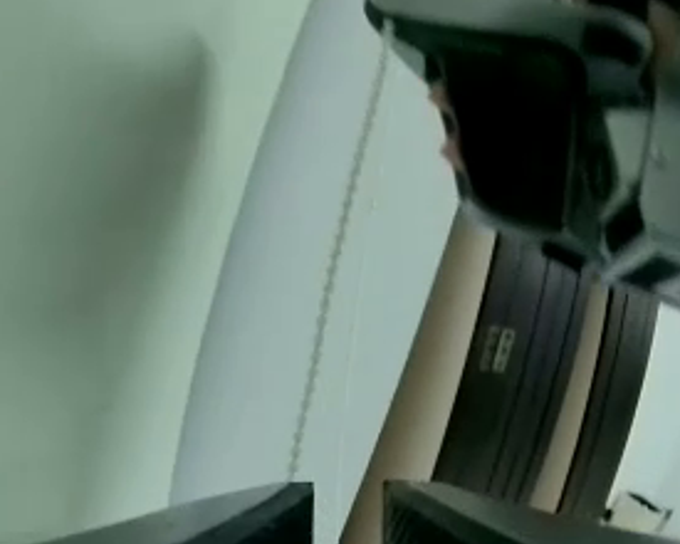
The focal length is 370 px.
the spot at (327, 3) depth from viewpoint = 300 millimetres
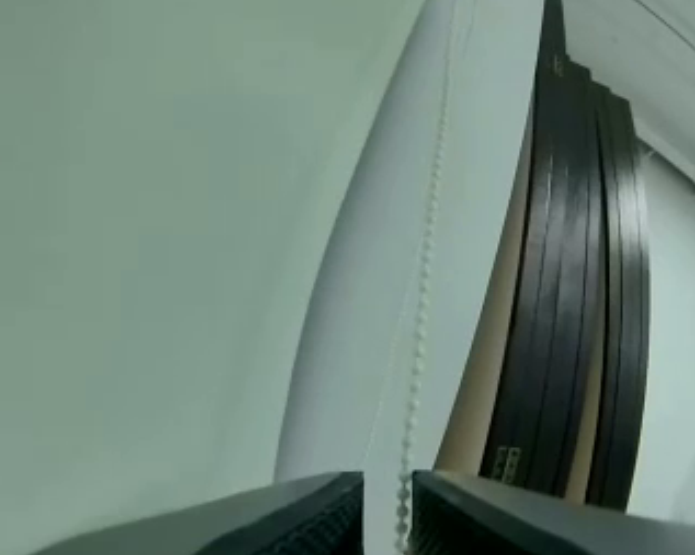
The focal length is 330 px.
the spot at (531, 148) depth from viewpoint = 459 millimetres
